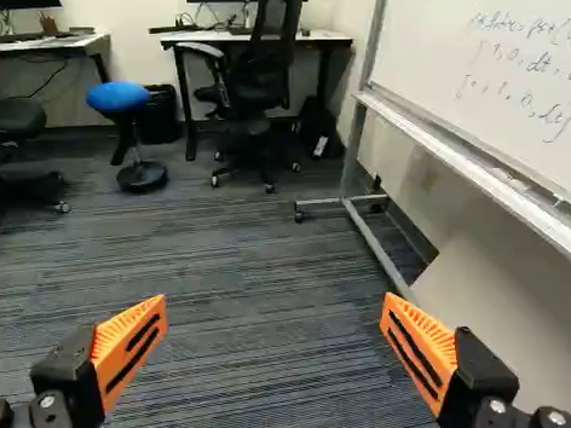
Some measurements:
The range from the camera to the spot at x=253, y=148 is 7.3 feet.
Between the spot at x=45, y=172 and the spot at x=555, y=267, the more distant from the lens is the spot at x=45, y=172.
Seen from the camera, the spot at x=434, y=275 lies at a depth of 3.8 feet.
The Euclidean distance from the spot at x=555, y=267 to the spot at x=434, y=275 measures 1.4 feet.
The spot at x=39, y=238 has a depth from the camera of 4.7 feet.
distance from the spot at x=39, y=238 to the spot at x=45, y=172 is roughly 2.7 feet
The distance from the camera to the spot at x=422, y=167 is 4.7 feet.
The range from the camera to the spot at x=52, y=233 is 4.8 feet.
